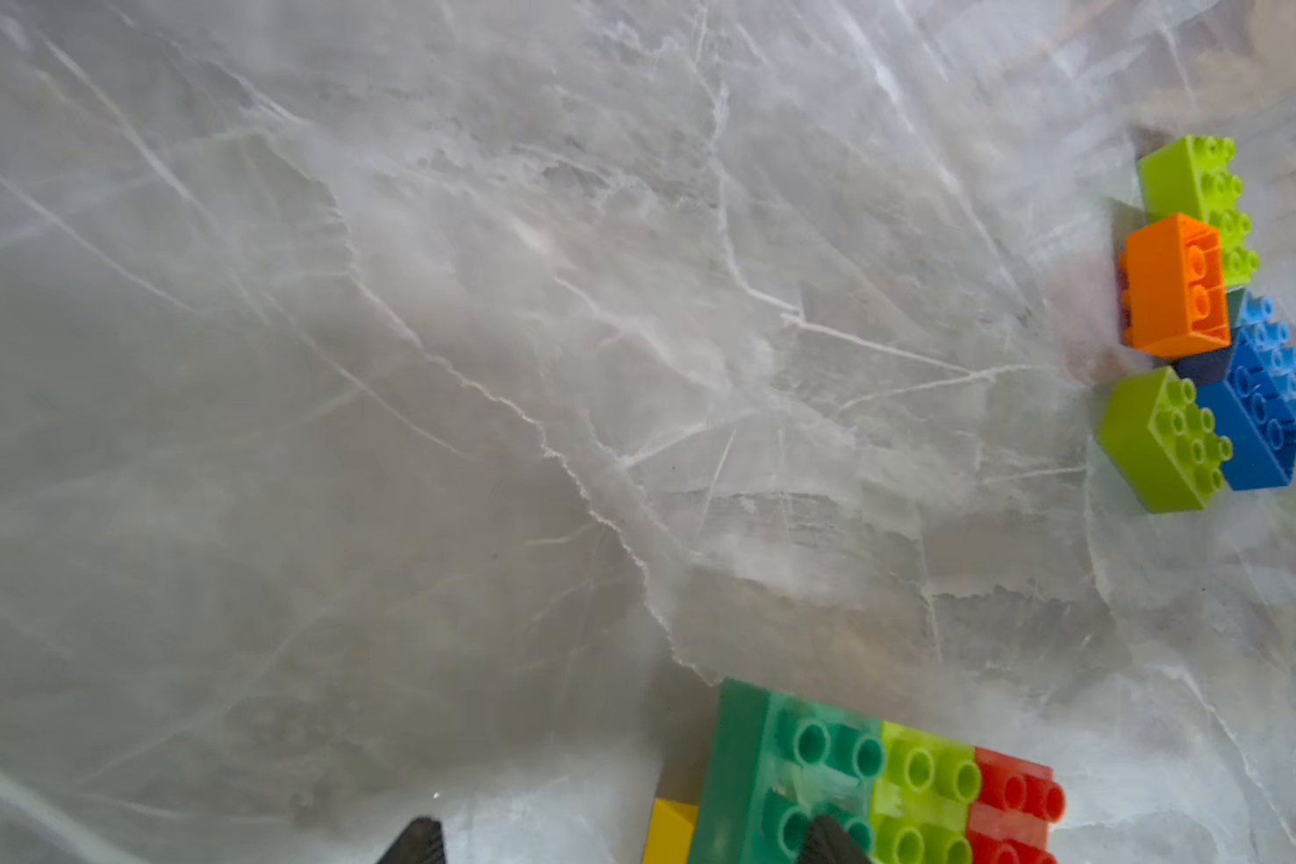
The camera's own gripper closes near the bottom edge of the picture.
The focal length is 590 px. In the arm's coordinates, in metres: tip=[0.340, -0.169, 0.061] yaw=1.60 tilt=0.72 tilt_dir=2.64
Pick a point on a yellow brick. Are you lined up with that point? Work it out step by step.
Yellow brick: at (674, 817)
Where the gripper would land if lowered straight down: (535, 775)
Error right in the image ~ 0.031 m
Error up in the image ~ -0.010 m
Image right, in the arm's axes = (cos(yaw), sin(yaw)) = (cos(1.60), sin(1.60)) = (-0.029, 1.000)
Image up, in the arm's axes = (-sin(yaw), cos(yaw)) = (-1.000, -0.029)
Move = error right * image right + error up * image up = 0.031 * (-0.029, 1.000) + (-0.010) * (-1.000, -0.029) = (0.009, 0.031) m
New position = tip + move = (0.340, -0.169) + (0.009, 0.031) = (0.349, -0.138) m
Distance to move = sqrt(0.009**2 + 0.031**2) = 0.032 m
Lined up (within 0.02 m)? 0.032 >= 0.02, so no
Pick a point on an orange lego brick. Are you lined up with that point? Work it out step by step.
Orange lego brick: at (1171, 260)
Where the gripper would land if lowered straight down: (535, 775)
Error right in the image ~ 0.260 m
Error up in the image ~ 0.167 m
Image right, in the arm's axes = (cos(yaw), sin(yaw)) = (cos(1.60), sin(1.60)) = (-0.029, 1.000)
Image up, in the arm's axes = (-sin(yaw), cos(yaw)) = (-1.000, -0.029)
Move = error right * image right + error up * image up = 0.260 * (-0.029, 1.000) + 0.167 * (-1.000, -0.029) = (-0.175, 0.255) m
New position = tip + move = (0.340, -0.169) + (-0.175, 0.255) = (0.165, 0.086) m
Distance to move = sqrt((-0.175)**2 + 0.255**2) = 0.309 m
Lined up (within 0.02 m)? 0.309 >= 0.02, so no
